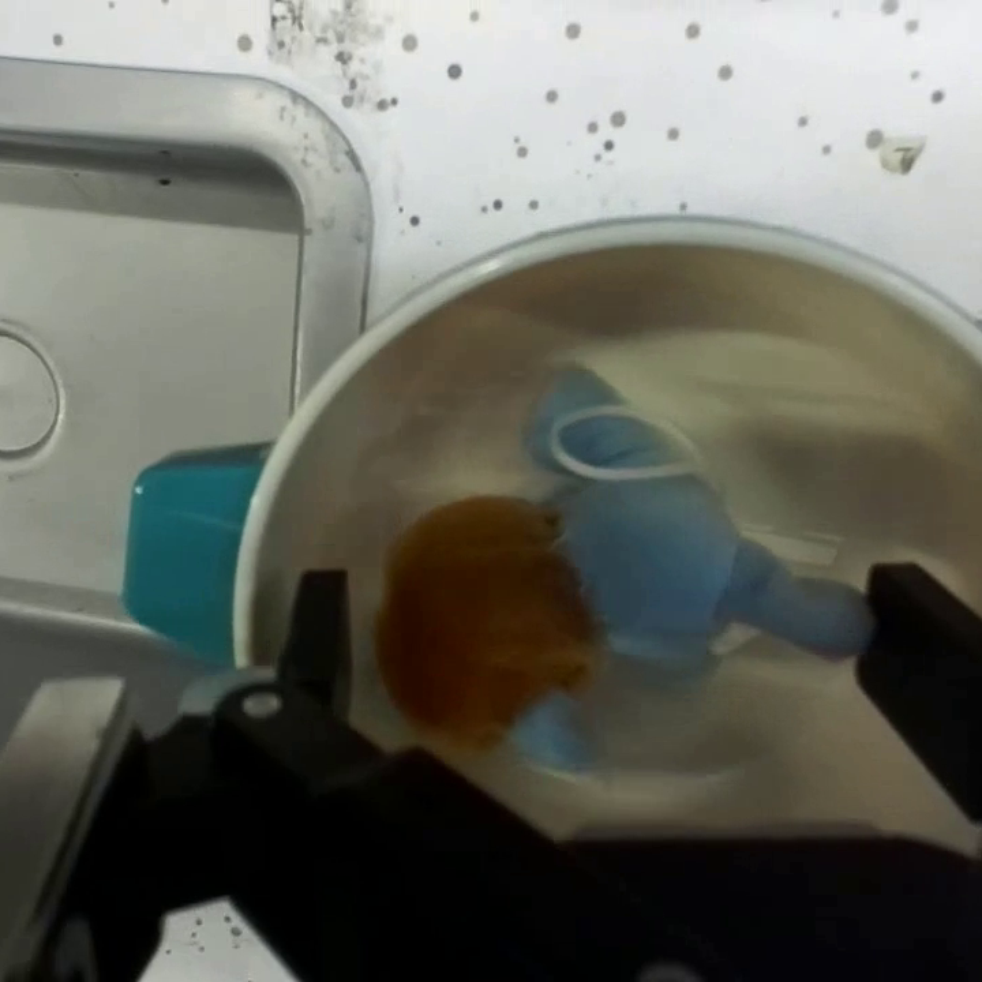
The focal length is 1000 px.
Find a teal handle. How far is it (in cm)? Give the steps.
Pixel: (192, 488)
Edges: (172, 639), (203, 451)
Span in pixels = √((203 − 172)² + (639 − 451)²) = 191 px
True span ≈ 3.1 cm
Distance = focal length × true span / span in pixels = 1000 × 3.1 / 191 = 16.2 cm
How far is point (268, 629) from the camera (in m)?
0.160
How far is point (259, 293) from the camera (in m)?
0.285
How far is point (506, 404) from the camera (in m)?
0.174
